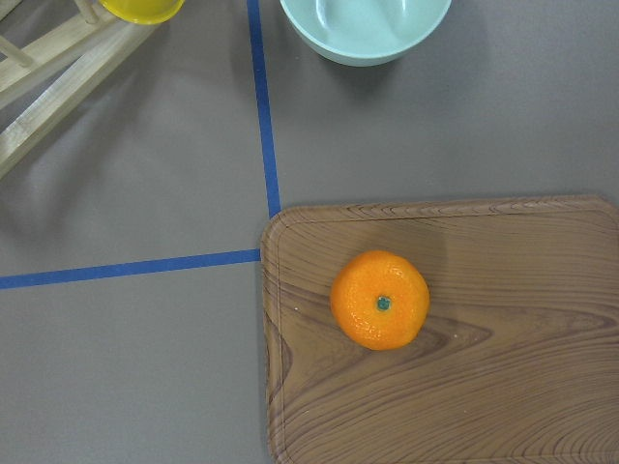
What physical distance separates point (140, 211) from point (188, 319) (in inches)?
3.84

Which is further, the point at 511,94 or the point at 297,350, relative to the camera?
the point at 511,94

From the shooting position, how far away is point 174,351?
36.1 centimetres

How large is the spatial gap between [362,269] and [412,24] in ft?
0.683

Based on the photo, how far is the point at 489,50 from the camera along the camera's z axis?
38.8cm

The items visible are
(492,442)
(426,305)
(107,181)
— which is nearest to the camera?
(426,305)

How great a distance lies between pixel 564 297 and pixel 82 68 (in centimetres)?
42.6

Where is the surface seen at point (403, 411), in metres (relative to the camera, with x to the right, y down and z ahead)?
(0.072, 0.136, 0.345)

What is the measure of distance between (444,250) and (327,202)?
0.335 ft

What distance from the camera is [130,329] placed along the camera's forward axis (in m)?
0.363

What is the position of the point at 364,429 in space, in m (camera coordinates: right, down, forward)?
(0.041, 0.149, 0.344)

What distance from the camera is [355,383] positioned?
34.8cm

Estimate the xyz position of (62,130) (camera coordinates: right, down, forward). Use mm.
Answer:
(-207, -87, 375)

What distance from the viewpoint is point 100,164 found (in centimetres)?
37.4

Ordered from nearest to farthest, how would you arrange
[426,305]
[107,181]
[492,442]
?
[426,305] → [492,442] → [107,181]

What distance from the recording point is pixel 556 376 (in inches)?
13.74

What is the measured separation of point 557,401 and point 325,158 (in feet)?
0.871

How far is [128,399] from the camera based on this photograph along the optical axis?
0.358m

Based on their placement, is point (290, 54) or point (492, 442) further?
point (290, 54)

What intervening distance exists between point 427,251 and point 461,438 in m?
0.145

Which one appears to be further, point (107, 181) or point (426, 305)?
point (107, 181)

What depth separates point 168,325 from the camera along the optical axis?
0.363m

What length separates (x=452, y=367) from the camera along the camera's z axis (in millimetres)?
349
